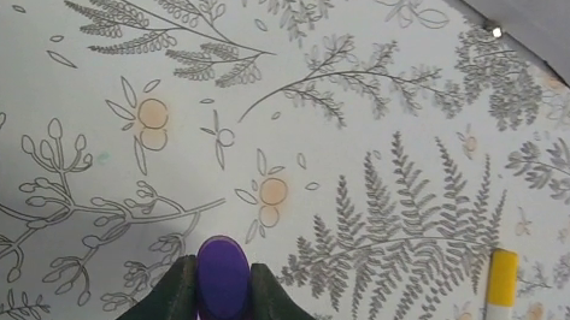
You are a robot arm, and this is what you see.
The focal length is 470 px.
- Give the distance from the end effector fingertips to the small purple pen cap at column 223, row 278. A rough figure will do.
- About 2 cm
